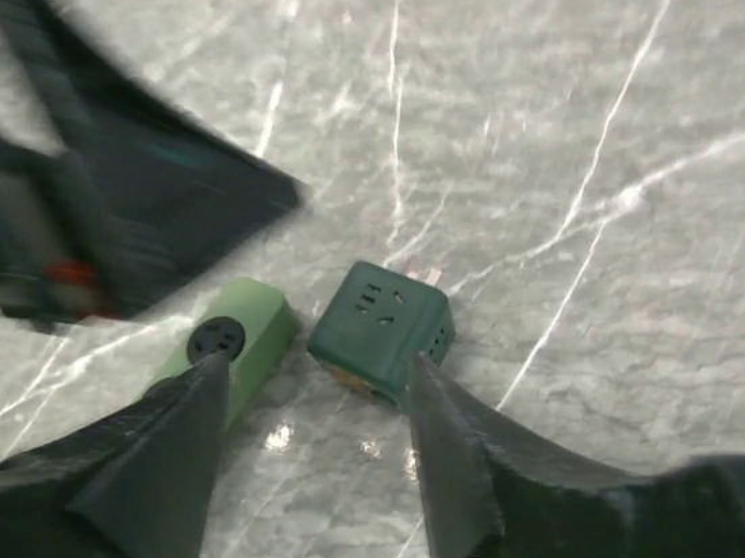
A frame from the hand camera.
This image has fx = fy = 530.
**Question:** If you widened the canvas to add room next to the strip at (218, 338) on the side away from the cube at (381, 327), which edge would you extend, left or right?
1: right
2: left
**Answer:** 2

**Question:** Held up as a printed transparency and seen from its reverse side, which side of the strip at (218, 338) would the cube at (381, 327) be on, left or right?
1: right
2: left
**Answer:** 2

